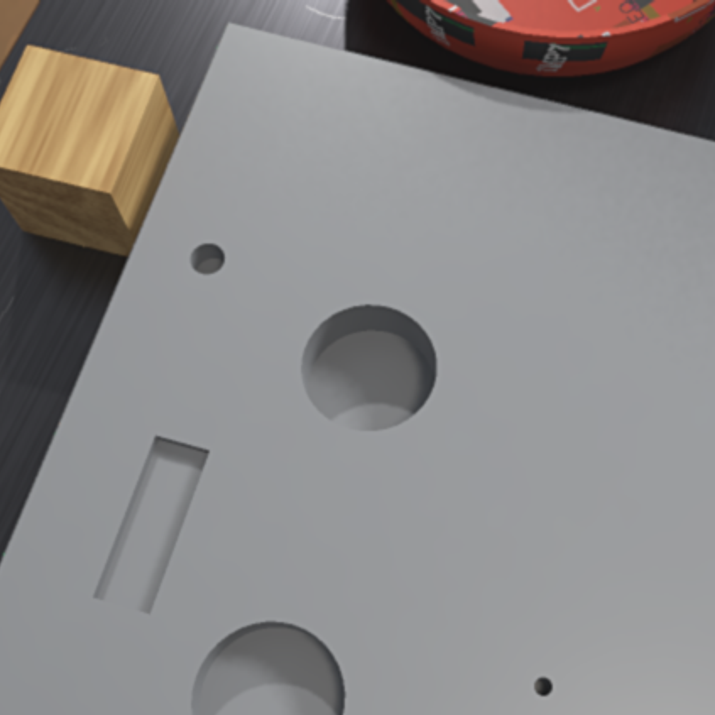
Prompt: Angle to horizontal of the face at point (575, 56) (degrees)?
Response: 81°

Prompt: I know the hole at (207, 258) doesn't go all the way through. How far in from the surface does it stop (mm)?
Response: 9 millimetres

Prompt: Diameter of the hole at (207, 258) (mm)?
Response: 9 millimetres

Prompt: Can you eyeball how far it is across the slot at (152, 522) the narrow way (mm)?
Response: 14 millimetres

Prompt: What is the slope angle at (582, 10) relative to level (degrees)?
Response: 0°

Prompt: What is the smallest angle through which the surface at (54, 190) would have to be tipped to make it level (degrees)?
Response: 90°

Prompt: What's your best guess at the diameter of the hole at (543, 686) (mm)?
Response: 4 millimetres

